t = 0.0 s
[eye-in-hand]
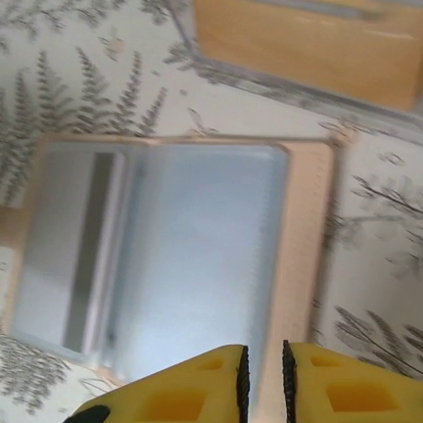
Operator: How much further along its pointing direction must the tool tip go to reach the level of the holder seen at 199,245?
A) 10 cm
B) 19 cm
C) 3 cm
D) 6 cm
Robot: D
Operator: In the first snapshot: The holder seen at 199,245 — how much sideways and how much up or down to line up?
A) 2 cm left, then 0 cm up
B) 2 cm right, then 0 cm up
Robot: A
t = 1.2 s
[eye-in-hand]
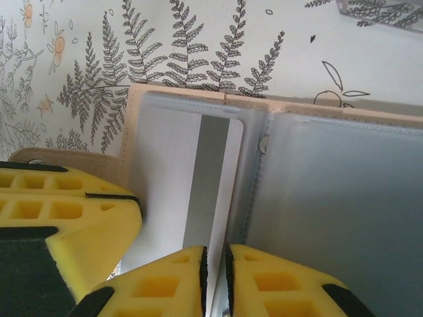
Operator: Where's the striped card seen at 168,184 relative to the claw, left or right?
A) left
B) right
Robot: A
